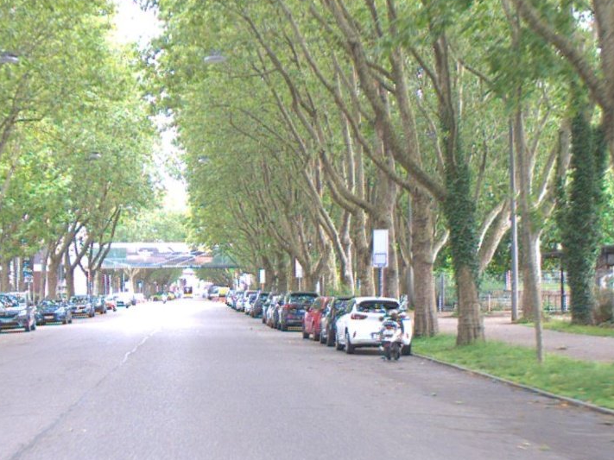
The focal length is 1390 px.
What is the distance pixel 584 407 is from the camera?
20.3 meters

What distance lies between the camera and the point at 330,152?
61.3m

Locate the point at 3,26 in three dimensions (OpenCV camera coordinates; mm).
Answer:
(-10623, -6791, 48527)

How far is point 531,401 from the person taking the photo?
21.2 metres

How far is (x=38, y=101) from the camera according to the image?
63.7m

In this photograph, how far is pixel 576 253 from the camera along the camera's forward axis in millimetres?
52107

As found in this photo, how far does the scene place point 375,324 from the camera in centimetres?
3657

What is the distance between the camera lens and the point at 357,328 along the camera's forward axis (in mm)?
36558

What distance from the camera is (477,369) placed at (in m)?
28.8

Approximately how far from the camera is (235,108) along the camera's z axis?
239 ft
